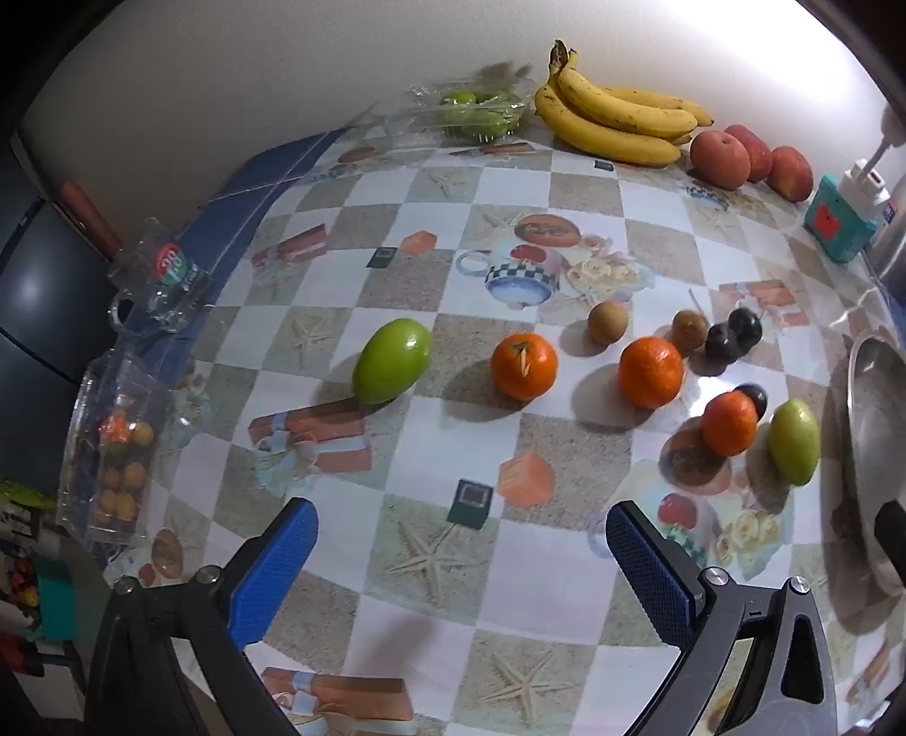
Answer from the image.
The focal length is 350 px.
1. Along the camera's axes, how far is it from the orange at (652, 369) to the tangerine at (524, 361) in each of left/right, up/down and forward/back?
left 0.067 metres, then up 0.004 metres, then forward 0.013 metres
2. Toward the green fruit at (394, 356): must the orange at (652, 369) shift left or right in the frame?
left
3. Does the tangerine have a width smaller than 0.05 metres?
yes
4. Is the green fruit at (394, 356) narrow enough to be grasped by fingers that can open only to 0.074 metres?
yes
